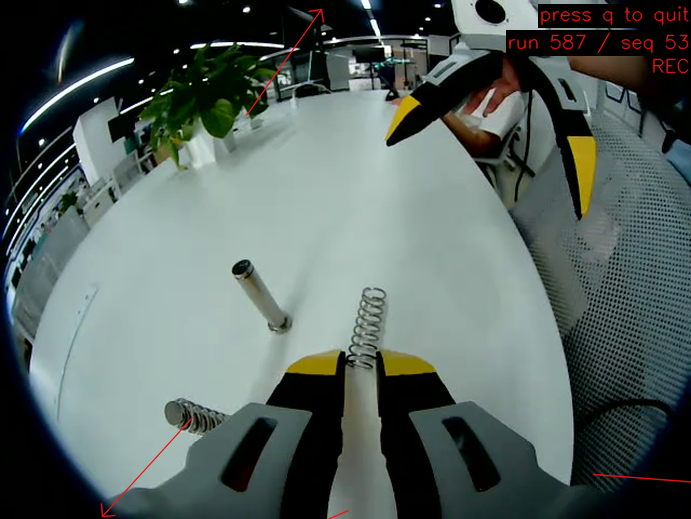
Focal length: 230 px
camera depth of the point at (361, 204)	23.8 centimeters
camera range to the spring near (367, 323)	14.0 centimeters
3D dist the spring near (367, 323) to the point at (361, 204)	13.7 centimeters
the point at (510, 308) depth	13.2 centimeters
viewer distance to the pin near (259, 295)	11.7 centimeters
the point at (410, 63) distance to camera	389.2 centimeters
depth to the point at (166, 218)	28.6 centimeters
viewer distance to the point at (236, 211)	26.0 centimeters
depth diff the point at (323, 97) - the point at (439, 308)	101.1 centimeters
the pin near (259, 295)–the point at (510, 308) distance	16.5 centimeters
